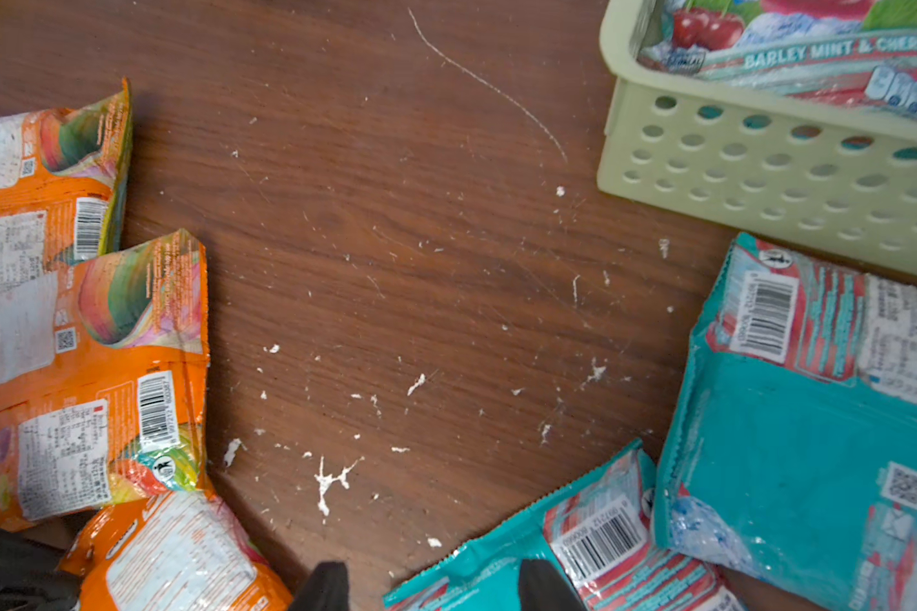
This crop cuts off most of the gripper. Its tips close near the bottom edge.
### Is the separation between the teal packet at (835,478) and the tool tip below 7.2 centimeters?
No

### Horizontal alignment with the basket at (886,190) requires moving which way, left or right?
Right

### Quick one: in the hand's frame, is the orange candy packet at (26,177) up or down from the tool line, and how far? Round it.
Up by 5 centimeters

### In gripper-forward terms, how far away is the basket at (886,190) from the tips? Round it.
Roughly 10 centimeters

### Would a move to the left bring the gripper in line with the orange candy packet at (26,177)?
Yes

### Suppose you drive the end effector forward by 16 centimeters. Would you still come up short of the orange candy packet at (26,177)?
Yes

